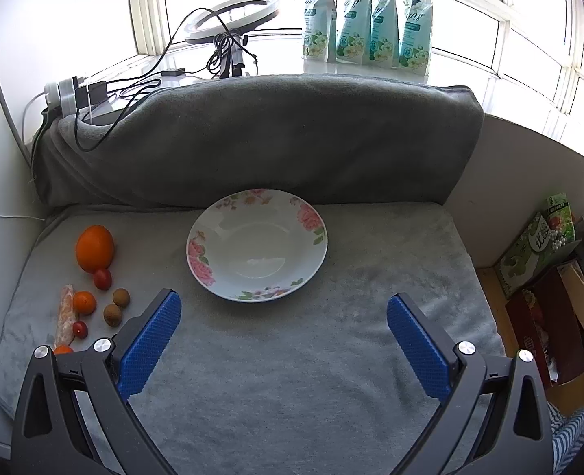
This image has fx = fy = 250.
camera depth of point (475, 173): 0.338 m
point (478, 337)/point (255, 215) farther from lens: point (255, 215)
camera-nearest of point (178, 398) and point (345, 211): point (178, 398)
sensor-to-point (277, 412) distance: 0.202 m
camera depth of point (485, 282): 0.558 m
point (178, 398) → point (255, 215) length: 0.264 m
